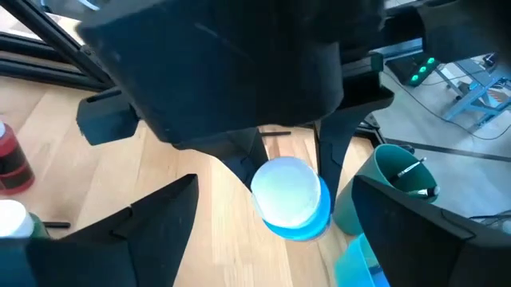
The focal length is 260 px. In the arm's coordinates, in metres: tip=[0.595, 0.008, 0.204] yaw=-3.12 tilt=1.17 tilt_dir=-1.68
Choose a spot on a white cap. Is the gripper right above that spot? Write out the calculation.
White cap: pixel (286, 186)
Where the gripper would land: (279, 185)
Gap right in the picture ~ -0.001 m
Gap up in the picture ~ -0.007 m
Picture right, in the arm's axes = (cos(yaw), sin(yaw)) = (cos(-3.12), sin(-3.12)) = (-1.000, -0.022)
Picture up, in the arm's axes = (-sin(yaw), cos(yaw)) = (0.022, -1.000)
Move = gap right * picture right + gap up * picture up = -0.001 * (-1.000, -0.022) + (-0.007) * (0.022, -1.000) = (0.001, 0.007) m
Target = tip + move = (0.595, 0.008) + (0.001, 0.007) = (0.596, 0.015) m
Distance to move = sqrt(0.001**2 + 0.007**2) = 0.007 m
Lined up (within 0.02 m)? 0.007 < 0.02, so yes
